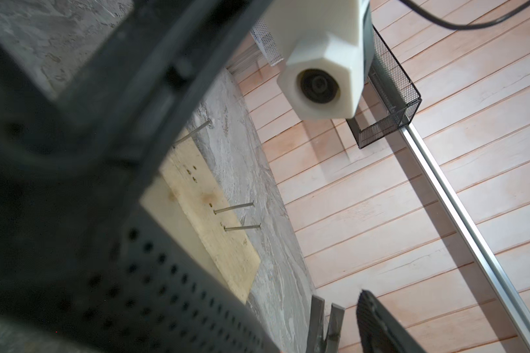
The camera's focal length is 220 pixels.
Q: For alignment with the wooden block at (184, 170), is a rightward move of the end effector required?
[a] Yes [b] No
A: b
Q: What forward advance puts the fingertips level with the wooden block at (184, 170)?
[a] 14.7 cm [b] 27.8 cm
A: a
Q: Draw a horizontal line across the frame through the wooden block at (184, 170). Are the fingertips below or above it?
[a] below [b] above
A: a
